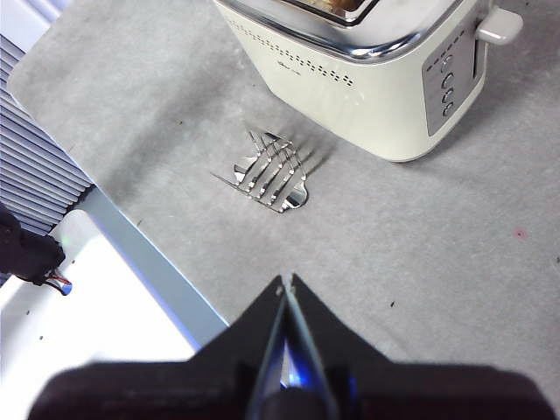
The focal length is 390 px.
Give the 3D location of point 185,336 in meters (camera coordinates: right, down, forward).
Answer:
(-0.117, 0.148, 0.456)

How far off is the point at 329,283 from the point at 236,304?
0.110 m

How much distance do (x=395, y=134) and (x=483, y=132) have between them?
0.113 m

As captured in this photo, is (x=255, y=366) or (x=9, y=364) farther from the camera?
(x=9, y=364)

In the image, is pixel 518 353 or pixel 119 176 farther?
pixel 119 176

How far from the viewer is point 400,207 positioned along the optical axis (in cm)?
41.4

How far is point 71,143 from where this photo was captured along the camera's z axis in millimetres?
658

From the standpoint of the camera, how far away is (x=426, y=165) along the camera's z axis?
1.376 feet

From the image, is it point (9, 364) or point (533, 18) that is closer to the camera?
point (533, 18)

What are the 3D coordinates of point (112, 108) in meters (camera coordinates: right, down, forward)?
(-0.287, -0.166, 0.652)

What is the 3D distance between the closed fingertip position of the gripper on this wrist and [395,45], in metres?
0.219

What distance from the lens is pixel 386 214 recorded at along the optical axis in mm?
417

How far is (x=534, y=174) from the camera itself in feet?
1.239

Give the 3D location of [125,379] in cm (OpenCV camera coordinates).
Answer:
(-2.2, 2.4, 5.5)

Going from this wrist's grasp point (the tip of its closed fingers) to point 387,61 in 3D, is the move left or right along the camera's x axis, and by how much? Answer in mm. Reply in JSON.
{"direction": "right", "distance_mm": 70}

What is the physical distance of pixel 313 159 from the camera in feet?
1.559

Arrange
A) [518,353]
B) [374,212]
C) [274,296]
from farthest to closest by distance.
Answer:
[374,212] → [518,353] → [274,296]

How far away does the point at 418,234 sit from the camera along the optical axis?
0.398m

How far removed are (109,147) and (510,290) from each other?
1.870 ft

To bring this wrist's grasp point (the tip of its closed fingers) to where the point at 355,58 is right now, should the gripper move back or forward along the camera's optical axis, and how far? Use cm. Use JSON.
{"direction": "forward", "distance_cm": 16.3}

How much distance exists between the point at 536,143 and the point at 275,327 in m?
0.393

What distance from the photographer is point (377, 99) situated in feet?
1.047

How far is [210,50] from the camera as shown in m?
0.614

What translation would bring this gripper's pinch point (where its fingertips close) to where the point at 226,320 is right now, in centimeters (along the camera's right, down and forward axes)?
(-6.9, 9.6, 32.0)

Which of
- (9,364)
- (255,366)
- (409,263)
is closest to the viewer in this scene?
(255,366)

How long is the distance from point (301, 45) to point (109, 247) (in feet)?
1.269

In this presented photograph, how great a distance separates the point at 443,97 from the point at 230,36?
384 mm
